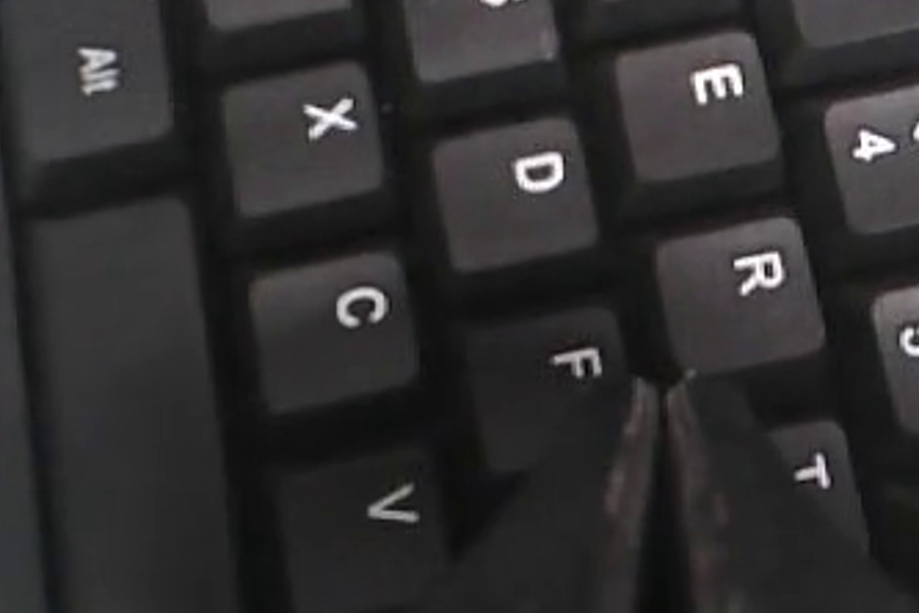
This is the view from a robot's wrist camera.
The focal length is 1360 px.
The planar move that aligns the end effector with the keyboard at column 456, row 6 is 0.8 in to the left and 1.6 in up.
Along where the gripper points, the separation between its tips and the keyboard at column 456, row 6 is 1.2 in.
